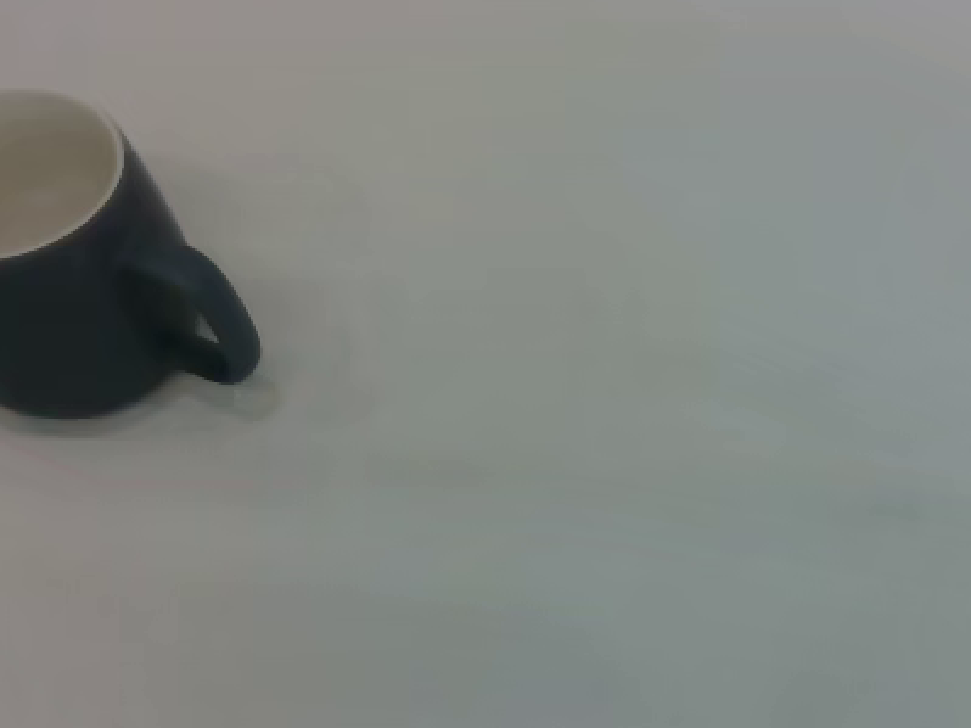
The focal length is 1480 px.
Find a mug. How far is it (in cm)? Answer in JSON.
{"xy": [54, 269], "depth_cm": 49.0}
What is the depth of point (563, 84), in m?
0.647
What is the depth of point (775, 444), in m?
0.559
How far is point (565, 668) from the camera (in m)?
0.513
